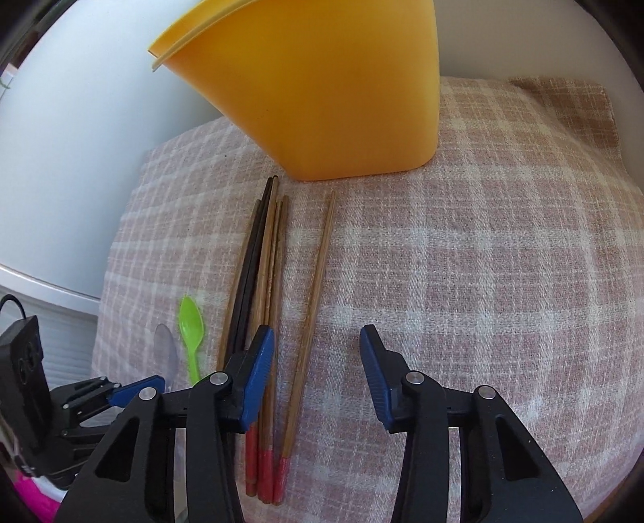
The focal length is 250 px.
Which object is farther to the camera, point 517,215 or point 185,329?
point 185,329

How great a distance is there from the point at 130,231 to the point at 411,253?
1.136 feet

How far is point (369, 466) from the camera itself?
102 millimetres

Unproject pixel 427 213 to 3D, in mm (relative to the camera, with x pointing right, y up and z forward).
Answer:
(64, 32, 133)

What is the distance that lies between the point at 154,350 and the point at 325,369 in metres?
0.171

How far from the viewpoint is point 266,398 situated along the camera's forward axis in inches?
5.14

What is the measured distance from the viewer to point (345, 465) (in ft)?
0.348

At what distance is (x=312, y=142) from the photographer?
0.415 feet

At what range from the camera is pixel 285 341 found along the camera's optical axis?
14.4cm

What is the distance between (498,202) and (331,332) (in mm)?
127

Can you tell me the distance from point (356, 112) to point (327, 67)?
3.0 cm

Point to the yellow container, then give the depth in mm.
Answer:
[322,93], 90 mm

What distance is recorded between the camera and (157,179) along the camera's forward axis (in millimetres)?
277

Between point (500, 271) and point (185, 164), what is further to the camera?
point (185, 164)

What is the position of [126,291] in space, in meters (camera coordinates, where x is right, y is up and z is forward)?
(-0.232, -0.029, 0.235)

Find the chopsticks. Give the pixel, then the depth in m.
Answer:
[267, 290], 0.154 m

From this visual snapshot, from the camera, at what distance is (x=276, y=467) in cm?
11.6

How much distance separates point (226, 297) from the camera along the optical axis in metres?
0.171

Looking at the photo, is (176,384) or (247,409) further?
(176,384)
